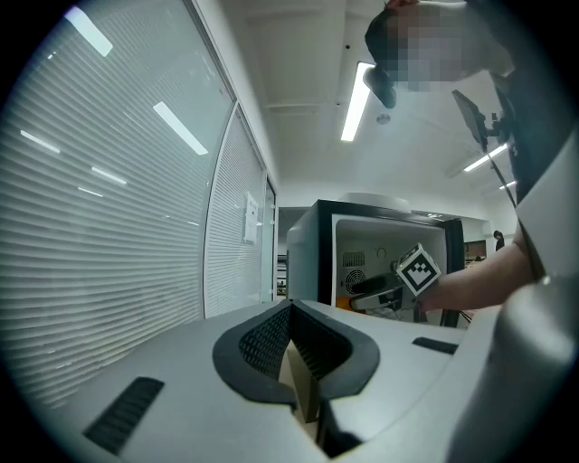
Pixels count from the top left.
Prompt: Of pixel (301, 165) and pixel (328, 131), which is a longer way from the camera?
Response: It's pixel (301, 165).

Prompt: Estimate the camera's range to pixel (238, 155). Answer in m.
Response: Looks like 1.07 meters.

Prompt: Say which is more distant from the camera: pixel (355, 144) or pixel (348, 213).
Response: Pixel (355, 144).

Prompt: What's the extra depth of pixel (371, 139) beyond pixel (235, 172)? Answer in m.
Response: About 1.21 meters.

